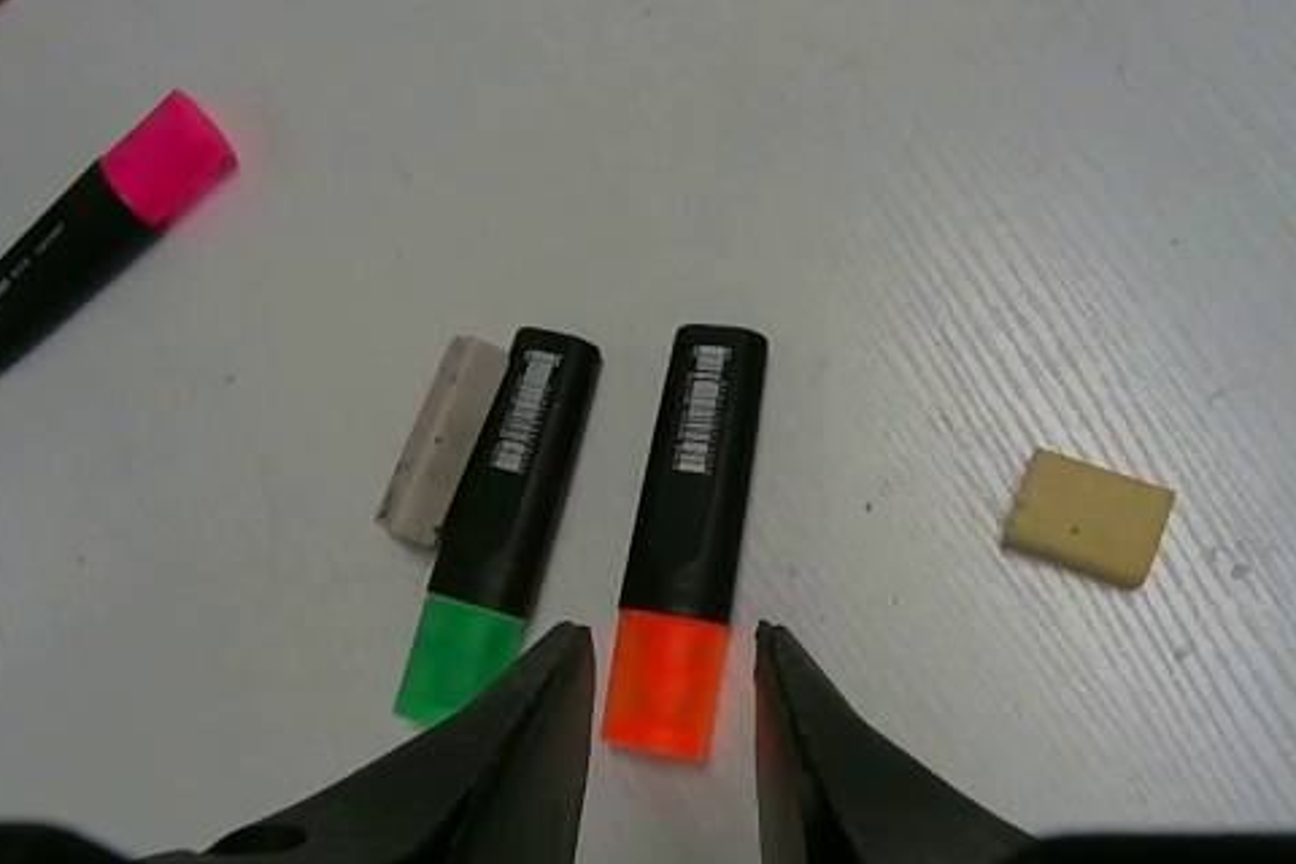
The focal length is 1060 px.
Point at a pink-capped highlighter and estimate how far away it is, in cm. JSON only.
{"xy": [112, 214], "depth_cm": 31.0}
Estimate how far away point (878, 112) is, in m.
0.273
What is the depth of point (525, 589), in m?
0.265
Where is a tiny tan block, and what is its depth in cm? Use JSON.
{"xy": [1097, 519], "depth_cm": 23.5}
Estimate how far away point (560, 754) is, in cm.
12.6
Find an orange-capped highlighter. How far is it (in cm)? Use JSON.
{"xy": [676, 598], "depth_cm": 25.0}
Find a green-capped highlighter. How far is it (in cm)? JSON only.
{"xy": [495, 538], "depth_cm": 26.3}
